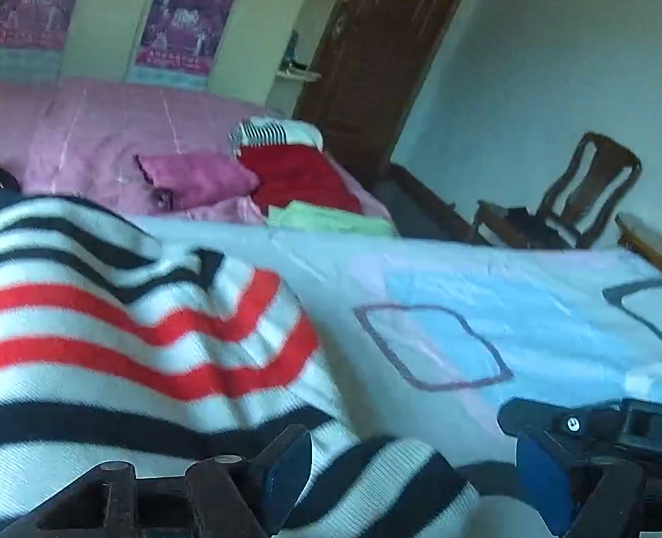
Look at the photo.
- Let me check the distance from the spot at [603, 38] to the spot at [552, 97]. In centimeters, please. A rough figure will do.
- About 46 centimeters, straight-line.
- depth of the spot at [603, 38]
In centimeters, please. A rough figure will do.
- I'd say 228 centimeters.
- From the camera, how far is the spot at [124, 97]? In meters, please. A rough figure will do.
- The camera is 1.61 meters from the spot at [124, 97].
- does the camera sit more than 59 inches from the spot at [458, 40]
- yes
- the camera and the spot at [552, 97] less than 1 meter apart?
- no
